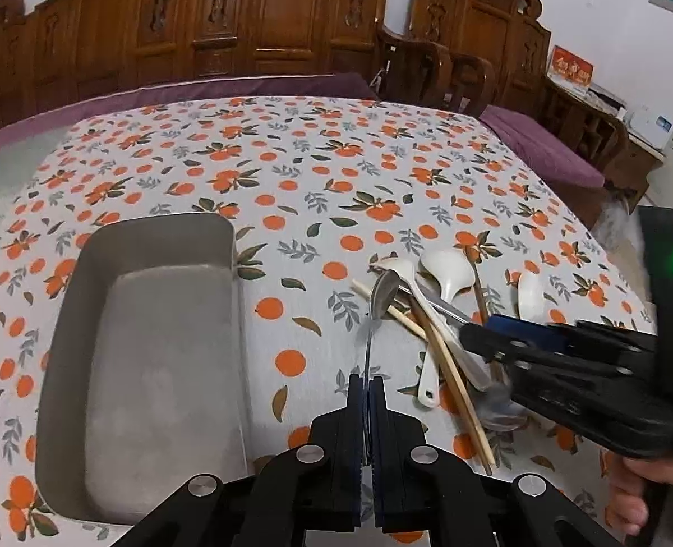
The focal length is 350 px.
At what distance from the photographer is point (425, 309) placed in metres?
0.260

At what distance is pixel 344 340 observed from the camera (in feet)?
0.820

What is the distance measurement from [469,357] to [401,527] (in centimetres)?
19.7

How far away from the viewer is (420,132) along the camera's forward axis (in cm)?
55.8

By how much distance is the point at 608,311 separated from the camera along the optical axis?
0.316 meters

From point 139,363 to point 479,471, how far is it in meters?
0.246

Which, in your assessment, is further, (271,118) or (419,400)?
(271,118)

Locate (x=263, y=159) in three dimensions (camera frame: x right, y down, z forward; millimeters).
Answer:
(-94, -146, 416)

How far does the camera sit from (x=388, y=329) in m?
0.262

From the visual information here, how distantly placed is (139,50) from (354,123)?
1.008m

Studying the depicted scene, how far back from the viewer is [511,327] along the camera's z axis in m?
0.208

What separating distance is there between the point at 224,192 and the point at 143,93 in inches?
35.88

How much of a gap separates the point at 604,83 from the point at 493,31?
31.15 inches

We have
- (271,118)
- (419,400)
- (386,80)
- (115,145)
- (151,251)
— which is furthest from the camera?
(386,80)

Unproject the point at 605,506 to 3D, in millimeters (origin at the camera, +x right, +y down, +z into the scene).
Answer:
(209, 181, 160)

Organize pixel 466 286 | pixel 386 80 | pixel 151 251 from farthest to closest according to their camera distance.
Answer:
pixel 386 80 > pixel 466 286 > pixel 151 251

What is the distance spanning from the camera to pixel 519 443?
0.202m

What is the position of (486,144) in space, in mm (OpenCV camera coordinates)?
(280, -252, 582)

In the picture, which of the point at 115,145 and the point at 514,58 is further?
the point at 514,58

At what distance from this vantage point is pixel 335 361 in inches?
9.34

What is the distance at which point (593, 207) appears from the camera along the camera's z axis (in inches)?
40.21

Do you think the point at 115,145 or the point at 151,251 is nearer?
the point at 151,251

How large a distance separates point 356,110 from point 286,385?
0.527 metres
